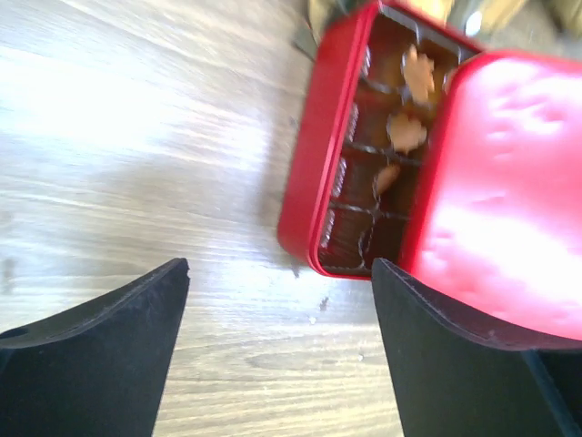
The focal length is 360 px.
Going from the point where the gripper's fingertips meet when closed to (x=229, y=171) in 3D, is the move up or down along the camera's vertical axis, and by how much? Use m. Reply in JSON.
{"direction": "up", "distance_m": 0.056}

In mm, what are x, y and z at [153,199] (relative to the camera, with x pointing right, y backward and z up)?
(-95, -241, 16)

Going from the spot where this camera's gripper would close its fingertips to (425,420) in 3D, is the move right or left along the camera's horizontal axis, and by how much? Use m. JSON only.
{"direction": "right", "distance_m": 0.041}

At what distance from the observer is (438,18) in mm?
293

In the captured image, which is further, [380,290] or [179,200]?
[179,200]

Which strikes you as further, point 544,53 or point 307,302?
point 544,53

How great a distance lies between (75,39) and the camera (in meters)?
0.210

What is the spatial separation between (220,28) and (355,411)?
1.152 feet

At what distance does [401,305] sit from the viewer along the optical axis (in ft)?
0.365

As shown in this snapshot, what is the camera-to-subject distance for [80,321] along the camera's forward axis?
0.084m

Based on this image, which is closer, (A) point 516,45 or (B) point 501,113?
(B) point 501,113

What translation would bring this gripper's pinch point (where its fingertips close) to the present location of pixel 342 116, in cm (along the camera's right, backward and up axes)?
(3.7, -7.4, 8.5)

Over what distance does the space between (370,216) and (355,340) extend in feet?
0.397

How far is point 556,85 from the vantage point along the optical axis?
0.571ft

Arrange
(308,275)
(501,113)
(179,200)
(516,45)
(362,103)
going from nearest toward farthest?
(501,113) < (179,200) < (362,103) < (308,275) < (516,45)

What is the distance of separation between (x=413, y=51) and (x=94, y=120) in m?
0.226

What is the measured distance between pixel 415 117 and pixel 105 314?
258mm

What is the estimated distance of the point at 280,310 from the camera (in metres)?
0.295

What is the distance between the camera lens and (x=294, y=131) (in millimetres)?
275

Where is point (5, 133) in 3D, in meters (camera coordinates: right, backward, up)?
(-0.166, -0.203, 0.052)

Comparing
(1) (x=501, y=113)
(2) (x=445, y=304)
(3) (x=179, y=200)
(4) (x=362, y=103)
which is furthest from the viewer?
(4) (x=362, y=103)

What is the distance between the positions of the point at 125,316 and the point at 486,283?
0.181 meters

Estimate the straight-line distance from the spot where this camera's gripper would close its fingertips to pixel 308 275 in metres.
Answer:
0.155

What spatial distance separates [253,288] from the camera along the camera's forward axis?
0.924 feet

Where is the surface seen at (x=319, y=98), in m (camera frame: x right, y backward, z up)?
(0.019, -0.252, 0.088)

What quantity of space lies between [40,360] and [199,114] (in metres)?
0.206

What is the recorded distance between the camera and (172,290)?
0.436 ft
